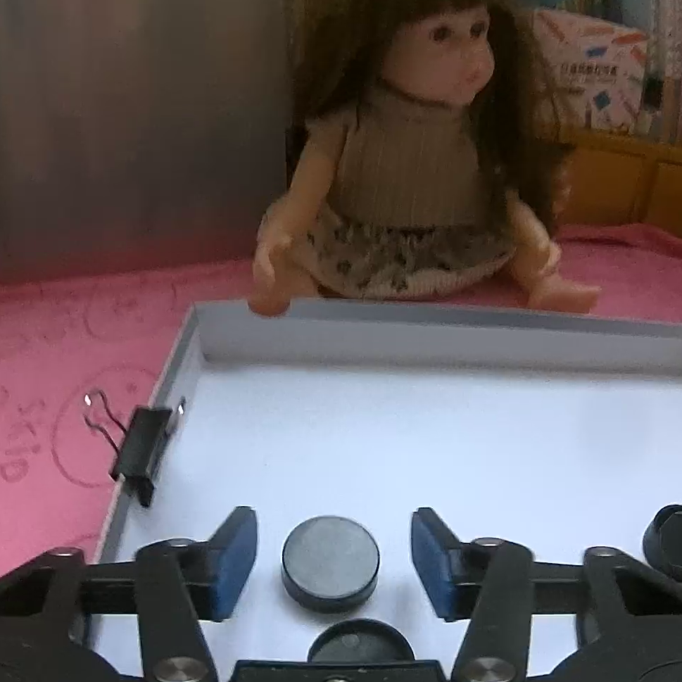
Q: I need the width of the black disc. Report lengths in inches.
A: 1.3 inches
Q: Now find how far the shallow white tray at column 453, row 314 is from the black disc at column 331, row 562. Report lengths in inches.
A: 5.4 inches
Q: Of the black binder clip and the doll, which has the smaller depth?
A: the black binder clip
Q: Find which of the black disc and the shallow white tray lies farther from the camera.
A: the shallow white tray
